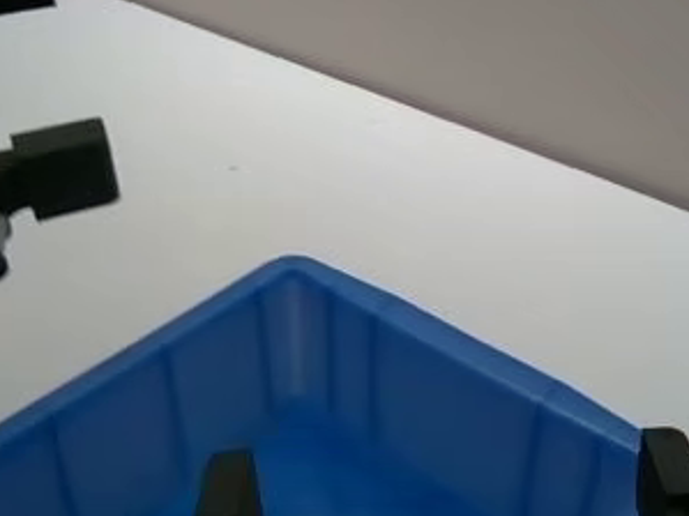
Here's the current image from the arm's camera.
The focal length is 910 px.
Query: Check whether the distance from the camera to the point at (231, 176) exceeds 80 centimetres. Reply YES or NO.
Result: NO
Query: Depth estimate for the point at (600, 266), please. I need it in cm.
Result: 47.8 centimetres
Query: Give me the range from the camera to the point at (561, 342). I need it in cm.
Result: 43.4 centimetres
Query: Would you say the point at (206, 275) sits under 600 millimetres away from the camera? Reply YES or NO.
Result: YES
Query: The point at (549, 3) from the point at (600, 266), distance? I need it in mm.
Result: 164 millimetres
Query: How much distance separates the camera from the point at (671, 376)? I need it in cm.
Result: 41.1 centimetres
